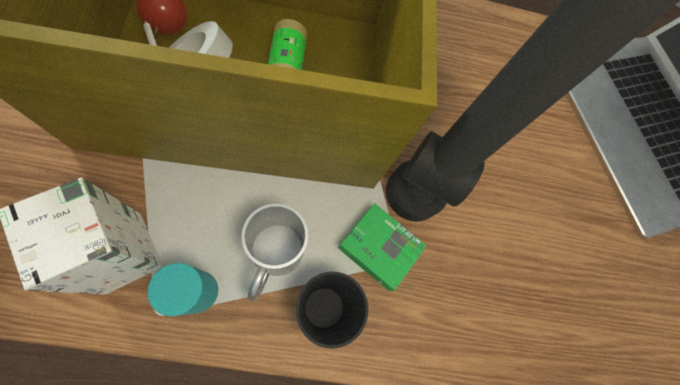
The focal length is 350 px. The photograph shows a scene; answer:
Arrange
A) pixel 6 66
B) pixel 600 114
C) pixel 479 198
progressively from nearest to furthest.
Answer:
pixel 6 66
pixel 479 198
pixel 600 114

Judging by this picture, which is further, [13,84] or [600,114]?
[600,114]

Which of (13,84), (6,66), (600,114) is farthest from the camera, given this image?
(600,114)

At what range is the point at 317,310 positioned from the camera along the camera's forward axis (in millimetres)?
433

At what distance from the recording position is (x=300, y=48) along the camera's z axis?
497mm

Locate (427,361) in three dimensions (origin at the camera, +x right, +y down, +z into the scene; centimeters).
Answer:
(10.9, 21.2, 43.8)

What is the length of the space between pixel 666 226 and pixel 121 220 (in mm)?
748

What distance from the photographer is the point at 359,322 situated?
367 mm

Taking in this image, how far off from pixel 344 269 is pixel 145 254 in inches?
9.15

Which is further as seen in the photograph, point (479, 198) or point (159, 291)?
point (479, 198)

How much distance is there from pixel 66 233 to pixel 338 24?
0.473 metres

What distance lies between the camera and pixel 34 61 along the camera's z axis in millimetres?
277

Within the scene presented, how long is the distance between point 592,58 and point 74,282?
17.57 inches

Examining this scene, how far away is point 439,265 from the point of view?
0.478 metres

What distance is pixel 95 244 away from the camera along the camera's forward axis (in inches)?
11.63

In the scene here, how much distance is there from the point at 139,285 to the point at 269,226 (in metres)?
0.167

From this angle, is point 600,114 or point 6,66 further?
point 600,114

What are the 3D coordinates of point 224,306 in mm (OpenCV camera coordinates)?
(-140, 138, 422)

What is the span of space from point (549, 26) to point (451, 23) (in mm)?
433

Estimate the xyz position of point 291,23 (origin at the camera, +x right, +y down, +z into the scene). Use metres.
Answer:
(-0.069, -0.240, 0.498)

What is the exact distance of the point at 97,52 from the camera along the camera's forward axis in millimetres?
260

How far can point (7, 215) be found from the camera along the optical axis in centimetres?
29.2

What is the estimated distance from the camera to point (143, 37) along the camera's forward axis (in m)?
0.511
